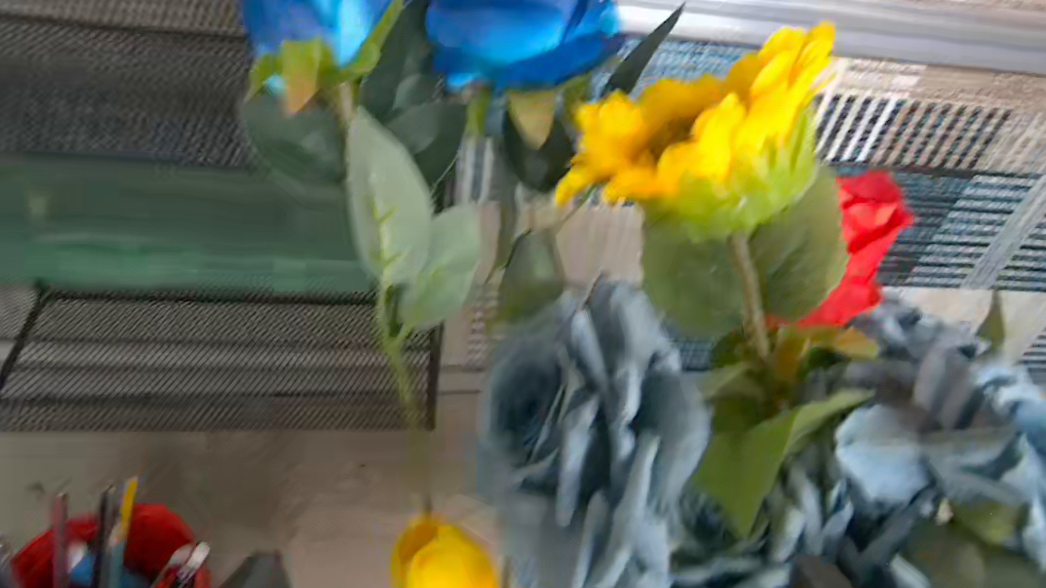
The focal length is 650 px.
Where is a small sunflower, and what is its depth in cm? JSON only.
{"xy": [706, 148], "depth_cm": 16.3}
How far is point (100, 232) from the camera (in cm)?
34.7
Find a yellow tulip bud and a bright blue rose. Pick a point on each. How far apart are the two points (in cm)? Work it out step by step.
Yellow tulip bud: at (445, 579), depth ≈ 22.2 cm
Bright blue rose: at (523, 30), depth ≈ 20.9 cm
Gap in the image plane ≈ 17.3 cm
Depth gap = 22.2 - 20.9 = 1.3 cm
Straight-line distance = √(gap in the image plane² + depth gap²) = √(17.3² + 1.3²) = 17.3 cm
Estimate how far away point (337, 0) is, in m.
0.210
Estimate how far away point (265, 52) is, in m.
0.218
